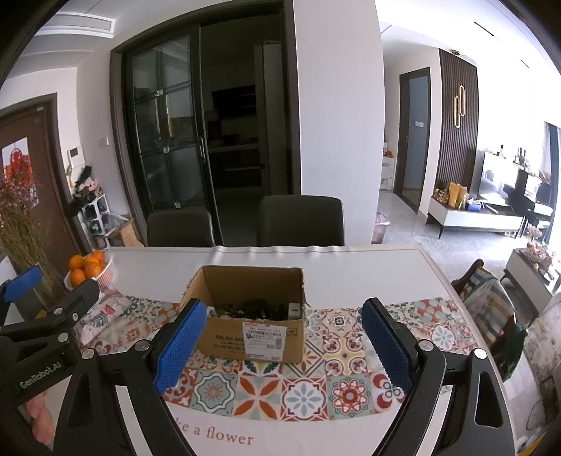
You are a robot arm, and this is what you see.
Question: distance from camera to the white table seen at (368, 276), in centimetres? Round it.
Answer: Around 64 centimetres.

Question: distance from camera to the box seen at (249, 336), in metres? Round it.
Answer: I'd estimate 0.36 metres.

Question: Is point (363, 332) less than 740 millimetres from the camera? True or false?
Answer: True.

